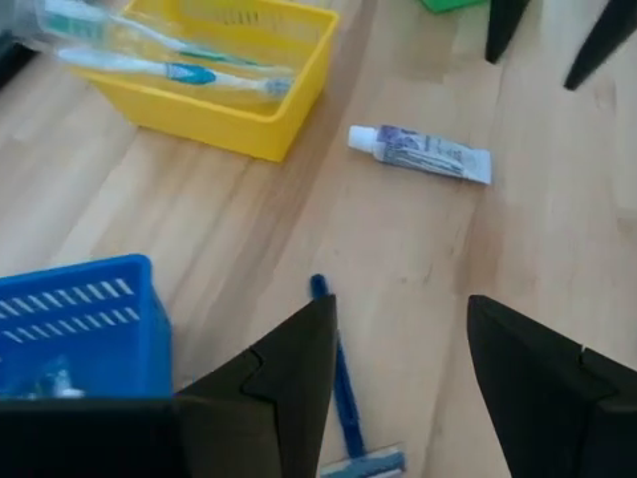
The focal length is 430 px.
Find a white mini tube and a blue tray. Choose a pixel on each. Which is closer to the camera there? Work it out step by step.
White mini tube: at (422, 152), depth ≈ 29.0 cm
Blue tray: at (52, 325), depth ≈ 22.8 cm
Compare the depths: 22.8 < 29.0
Closer: blue tray
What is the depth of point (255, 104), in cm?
31.9
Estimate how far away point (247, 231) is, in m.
0.280
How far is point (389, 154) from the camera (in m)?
0.295
